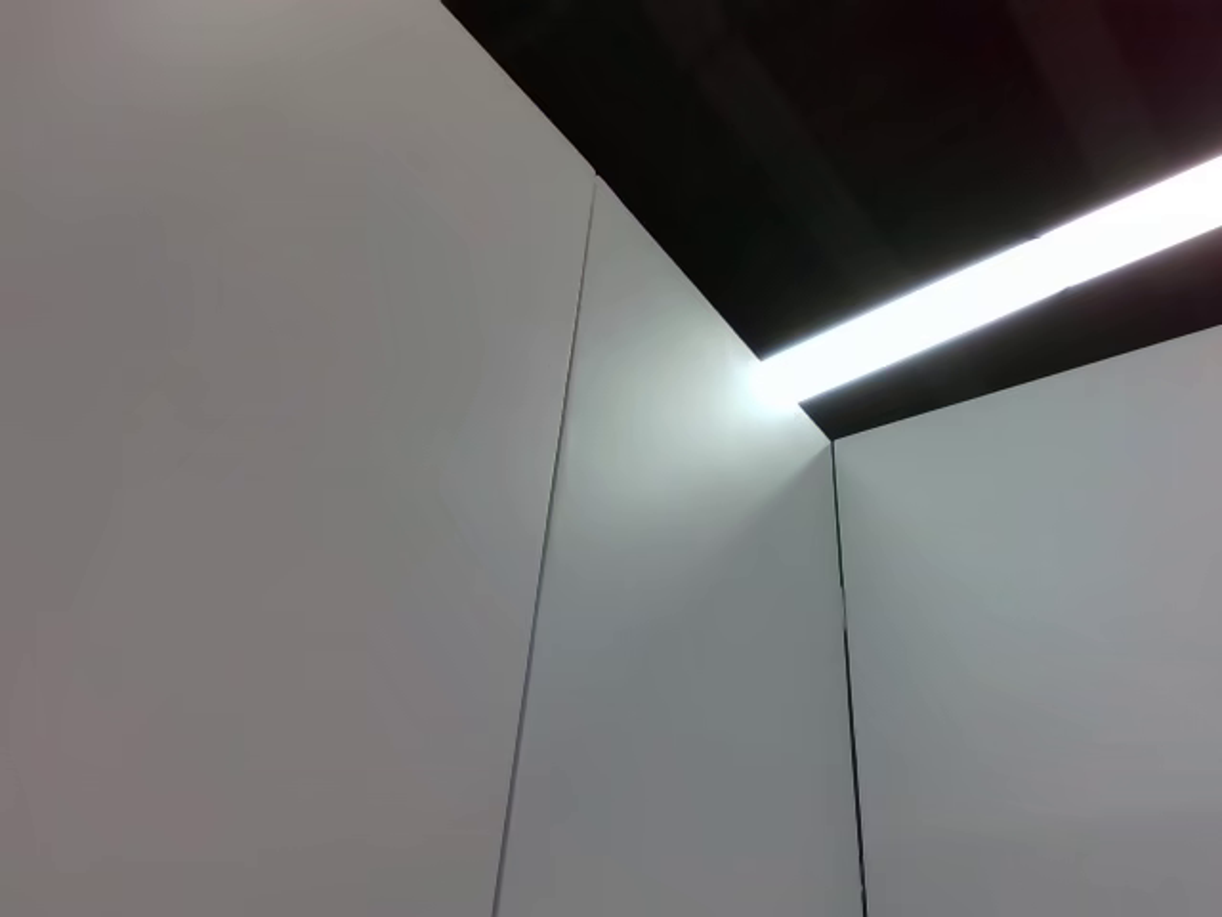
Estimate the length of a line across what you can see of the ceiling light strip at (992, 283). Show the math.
Physical size ≈ 14.8 cm
Edge pixels: (982, 260), (1006, 316)
Apparent size = √((1006 − 982)² + (316 − 260)²) = 61 px
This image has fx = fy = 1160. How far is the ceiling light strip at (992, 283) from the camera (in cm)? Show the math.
Depth = focal length × physical size ÷ apparent size = 1160 × 14.8 ÷ 61 = 281.4 cm
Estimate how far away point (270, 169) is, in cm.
58.5
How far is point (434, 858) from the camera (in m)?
0.541
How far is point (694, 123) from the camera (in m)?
2.871
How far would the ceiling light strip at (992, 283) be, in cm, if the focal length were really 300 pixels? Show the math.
Depth = focal length × physical size ÷ apparent size = 300 × 14.8 ÷ 61 = 72.8 cm
